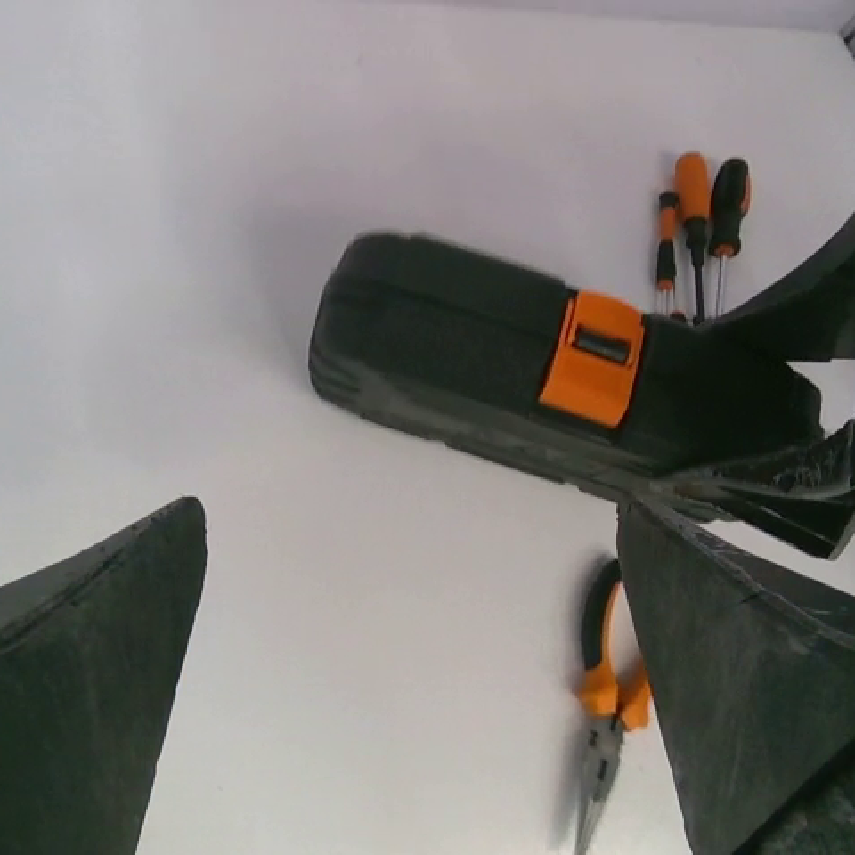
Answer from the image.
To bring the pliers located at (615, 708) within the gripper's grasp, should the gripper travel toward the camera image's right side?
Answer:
yes
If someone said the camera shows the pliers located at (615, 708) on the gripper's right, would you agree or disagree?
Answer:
agree
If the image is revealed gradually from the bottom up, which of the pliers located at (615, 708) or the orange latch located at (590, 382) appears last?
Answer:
the orange latch
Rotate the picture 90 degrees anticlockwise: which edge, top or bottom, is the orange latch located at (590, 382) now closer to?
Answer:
top
